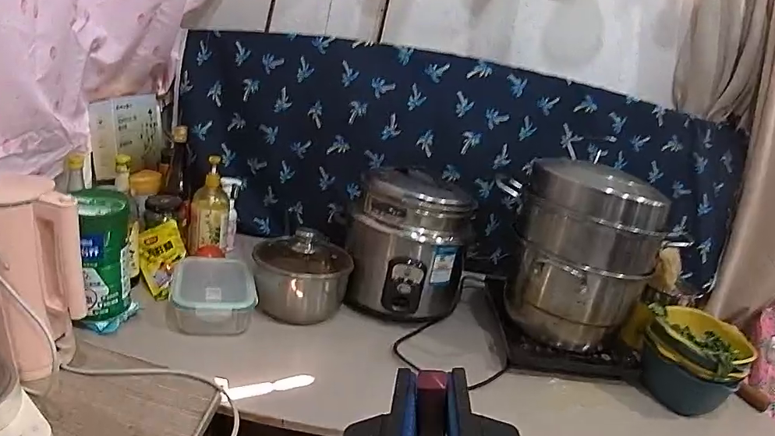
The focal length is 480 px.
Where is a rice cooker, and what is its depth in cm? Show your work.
Position in the image: (406, 251)
Opposite edges: (347, 237), (464, 255)
Span in pixels = √((464 - 347)² + (255 - 237)²) = 118 px
Real span ≈ 22.5 cm
Depth = focal length · real span / span in pixels = 480 · 22.5 / 118 = 91.5 cm
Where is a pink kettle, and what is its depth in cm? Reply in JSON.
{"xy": [32, 251], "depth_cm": 42.6}
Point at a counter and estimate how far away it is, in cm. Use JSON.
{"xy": [352, 368], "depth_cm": 75.6}
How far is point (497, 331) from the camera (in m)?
0.993
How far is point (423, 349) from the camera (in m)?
0.859
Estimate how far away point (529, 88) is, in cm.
104.6
